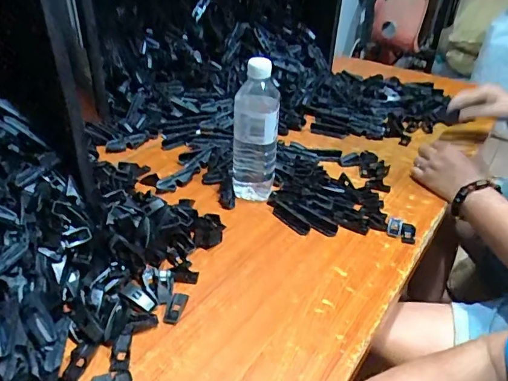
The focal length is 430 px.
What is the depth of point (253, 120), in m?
0.605
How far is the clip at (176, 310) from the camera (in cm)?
48.7
